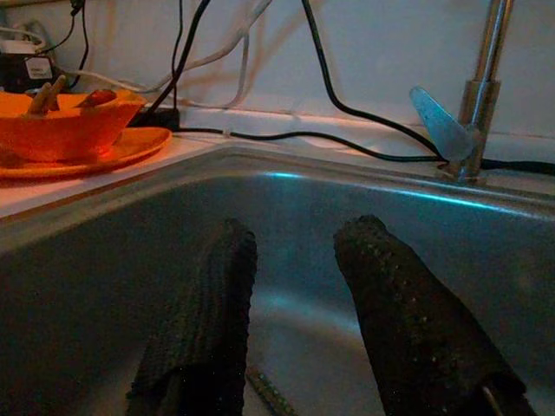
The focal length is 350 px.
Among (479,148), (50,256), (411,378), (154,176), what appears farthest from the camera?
(154,176)

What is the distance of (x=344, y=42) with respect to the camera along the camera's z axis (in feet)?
1.259

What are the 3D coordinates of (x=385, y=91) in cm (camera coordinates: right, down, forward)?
(11.9, -12.1, 37.6)

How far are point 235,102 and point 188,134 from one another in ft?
0.271

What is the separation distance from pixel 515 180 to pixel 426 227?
0.099 meters

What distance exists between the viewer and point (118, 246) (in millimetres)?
289

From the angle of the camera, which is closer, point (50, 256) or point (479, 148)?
point (50, 256)

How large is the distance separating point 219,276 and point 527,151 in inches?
14.40

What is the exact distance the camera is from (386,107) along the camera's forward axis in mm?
380

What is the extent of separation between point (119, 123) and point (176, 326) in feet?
1.168

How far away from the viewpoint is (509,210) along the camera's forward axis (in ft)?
0.885

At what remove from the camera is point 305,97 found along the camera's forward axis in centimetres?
43.3

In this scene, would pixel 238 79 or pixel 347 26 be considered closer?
pixel 347 26

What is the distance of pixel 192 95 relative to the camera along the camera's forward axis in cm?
52.0

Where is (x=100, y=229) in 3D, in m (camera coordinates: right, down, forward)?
(-0.138, 0.020, 0.275)

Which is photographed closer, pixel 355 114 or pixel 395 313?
pixel 395 313

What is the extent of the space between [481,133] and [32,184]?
403 millimetres

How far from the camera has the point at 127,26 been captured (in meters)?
0.534

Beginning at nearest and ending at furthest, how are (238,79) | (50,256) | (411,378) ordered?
(411,378)
(50,256)
(238,79)

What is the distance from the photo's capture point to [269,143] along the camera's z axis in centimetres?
45.2

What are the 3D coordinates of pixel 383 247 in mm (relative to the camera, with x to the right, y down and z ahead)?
(25, 10, 81)

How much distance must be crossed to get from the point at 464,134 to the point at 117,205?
0.942 ft

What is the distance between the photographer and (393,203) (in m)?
0.312
